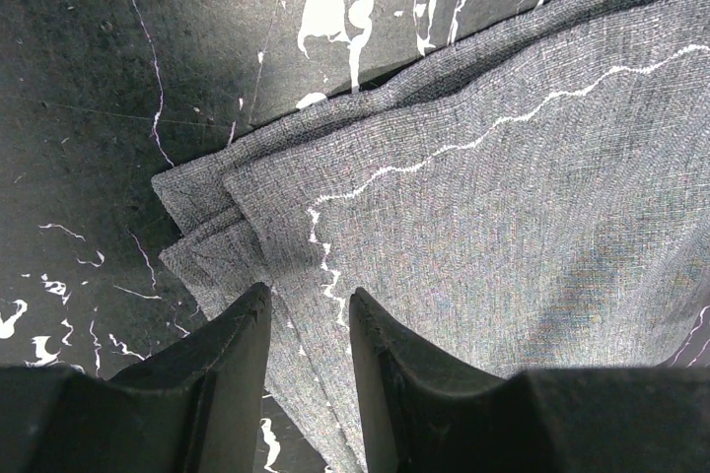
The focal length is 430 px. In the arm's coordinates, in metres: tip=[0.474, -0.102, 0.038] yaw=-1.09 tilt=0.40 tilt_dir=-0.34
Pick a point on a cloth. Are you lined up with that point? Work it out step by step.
Cloth: pixel (521, 201)
Where the gripper would land: (296, 265)
Error right in the image ~ 0.099 m
Error up in the image ~ 0.012 m
Image right, in the arm's axes = (cos(yaw), sin(yaw)) = (cos(-1.09), sin(-1.09)) = (0.462, -0.887)
Image up, in the arm's axes = (-sin(yaw), cos(yaw)) = (0.887, 0.462)
Move = error right * image right + error up * image up = 0.099 * (0.462, -0.887) + 0.012 * (0.887, 0.462) = (0.056, -0.082) m
Target = tip + move = (0.474, -0.102) + (0.056, -0.082) = (0.530, -0.184) m
Length of the move = sqrt(0.056**2 + (-0.082)**2) = 0.099 m
Lined up (within 0.02 m)? 0.099 >= 0.02, so no
